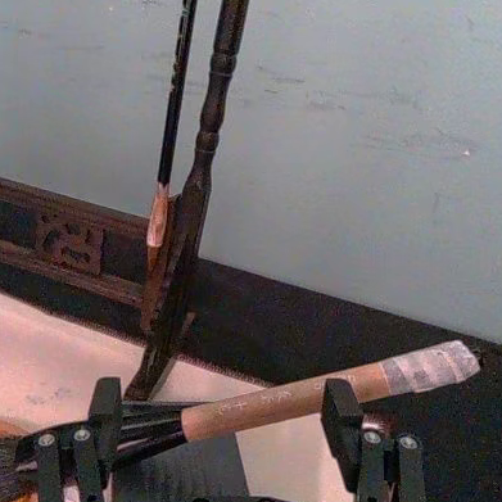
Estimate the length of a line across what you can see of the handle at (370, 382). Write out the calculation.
Real size ≈ 11.4 cm
Edges: (183, 430), (474, 356)
Size in pixels = √((474 - 183)² + (430 - 356)²) = 300 px
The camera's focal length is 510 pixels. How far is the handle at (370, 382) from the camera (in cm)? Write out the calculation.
Depth = focal length · real size / size in pixels = 510 · 11.4 / 300 = 19.4 cm
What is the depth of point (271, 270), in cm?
48.3
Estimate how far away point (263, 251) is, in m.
0.479
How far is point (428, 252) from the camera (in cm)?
43.4
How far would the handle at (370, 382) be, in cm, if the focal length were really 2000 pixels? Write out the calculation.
Depth = focal length · real size / size in pixels = 2000 · 11.4 / 300 = 76.0 cm
